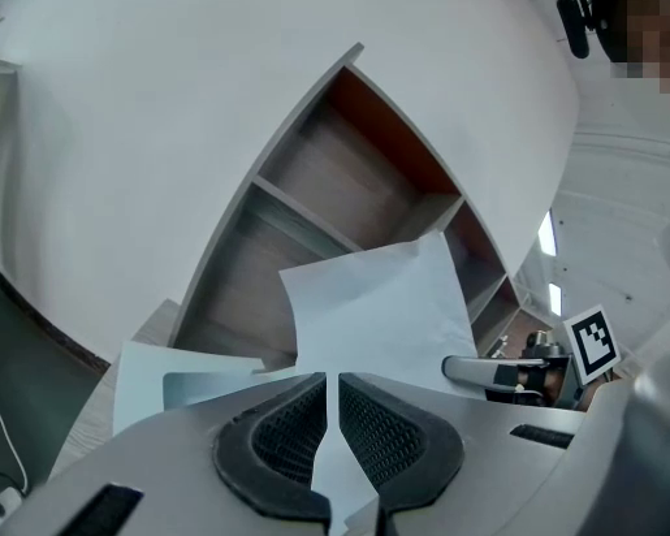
[request] How far away does the spot at pixel (267, 289) sit from the point where this was shot? (Unit: centimetres) Round it.
[reply] roughly 43 cm
[request] How far away does the spot at pixel (384, 405) sit from the point where this was shot? (Unit: centimetres) Round it.
[reply] roughly 7 cm
[request] How far away does the spot at pixel (272, 305) sit from the point where this was shot? (Unit: centimetres) Round it.
[reply] roughly 45 cm
